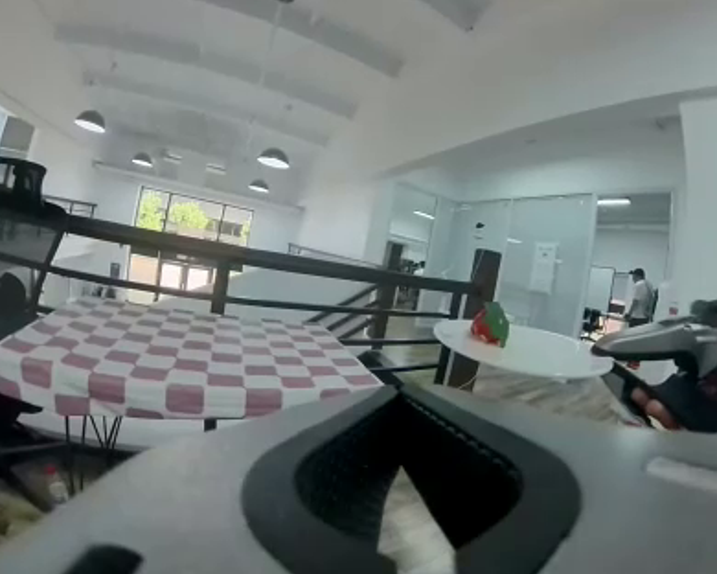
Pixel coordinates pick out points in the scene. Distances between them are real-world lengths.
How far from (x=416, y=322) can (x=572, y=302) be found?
2.792 meters

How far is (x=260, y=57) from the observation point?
144.19 inches

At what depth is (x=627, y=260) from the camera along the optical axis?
13.868 feet

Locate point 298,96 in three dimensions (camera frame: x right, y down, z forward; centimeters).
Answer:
(-116.4, -341.3, 437.7)

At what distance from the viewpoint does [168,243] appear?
1.140 meters

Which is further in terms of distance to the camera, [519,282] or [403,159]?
[519,282]

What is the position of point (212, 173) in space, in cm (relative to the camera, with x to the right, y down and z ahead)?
(-371.7, -273.9, 632.2)

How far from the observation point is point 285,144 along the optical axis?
6.222 meters

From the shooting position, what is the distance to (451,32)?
2468 millimetres

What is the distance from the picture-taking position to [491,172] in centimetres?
442.6

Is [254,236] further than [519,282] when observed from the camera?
Yes

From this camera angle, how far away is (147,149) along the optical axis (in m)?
5.734

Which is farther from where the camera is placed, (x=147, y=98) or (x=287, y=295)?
(x=147, y=98)

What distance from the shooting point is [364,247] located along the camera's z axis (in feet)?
14.831

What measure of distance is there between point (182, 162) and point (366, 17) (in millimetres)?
5586

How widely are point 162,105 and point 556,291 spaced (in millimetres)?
8280

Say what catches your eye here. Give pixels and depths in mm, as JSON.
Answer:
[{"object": "plate", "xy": [541, 350], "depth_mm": 236}, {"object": "table", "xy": [160, 337], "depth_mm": 841}]

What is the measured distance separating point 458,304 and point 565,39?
89.57 inches
